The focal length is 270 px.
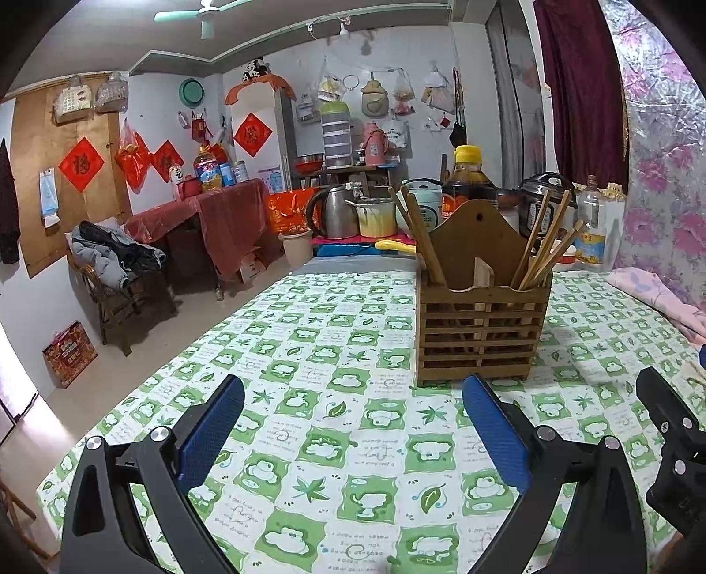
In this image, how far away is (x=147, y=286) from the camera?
5.396 feet

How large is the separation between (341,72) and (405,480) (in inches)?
111.74

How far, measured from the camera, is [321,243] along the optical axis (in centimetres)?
107.9

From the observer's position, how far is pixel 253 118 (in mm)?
1945

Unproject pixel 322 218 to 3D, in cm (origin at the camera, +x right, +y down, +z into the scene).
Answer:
(-13.4, -34.5, 109.4)

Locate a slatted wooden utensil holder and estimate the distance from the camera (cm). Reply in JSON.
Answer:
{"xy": [481, 329], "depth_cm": 25.4}

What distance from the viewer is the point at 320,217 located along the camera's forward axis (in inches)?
43.70

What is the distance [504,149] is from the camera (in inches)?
68.91

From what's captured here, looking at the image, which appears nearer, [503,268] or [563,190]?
[503,268]

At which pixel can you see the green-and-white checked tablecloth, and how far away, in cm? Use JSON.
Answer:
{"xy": [336, 446], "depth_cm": 22.0}

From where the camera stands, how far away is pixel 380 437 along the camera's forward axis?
0.743 ft

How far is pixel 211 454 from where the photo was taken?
0.238 ft

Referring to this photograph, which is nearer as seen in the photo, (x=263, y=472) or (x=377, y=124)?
(x=263, y=472)

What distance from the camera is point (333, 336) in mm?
403

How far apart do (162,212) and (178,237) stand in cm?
29.4

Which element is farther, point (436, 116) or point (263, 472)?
point (436, 116)

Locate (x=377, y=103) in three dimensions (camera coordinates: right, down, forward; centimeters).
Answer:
(20.7, -174.3, 191.9)

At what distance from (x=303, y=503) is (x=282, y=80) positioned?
286.2 cm

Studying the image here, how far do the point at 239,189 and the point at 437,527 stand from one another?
2034mm
